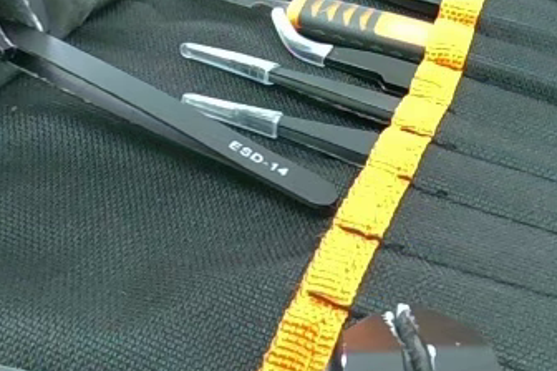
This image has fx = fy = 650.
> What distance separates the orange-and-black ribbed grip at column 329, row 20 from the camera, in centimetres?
around 16.8 centimetres
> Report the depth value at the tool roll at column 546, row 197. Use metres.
around 0.131 metres
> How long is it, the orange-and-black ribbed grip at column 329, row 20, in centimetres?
around 3.7 centimetres
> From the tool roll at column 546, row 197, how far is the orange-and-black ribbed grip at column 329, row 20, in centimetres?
around 7.7 centimetres
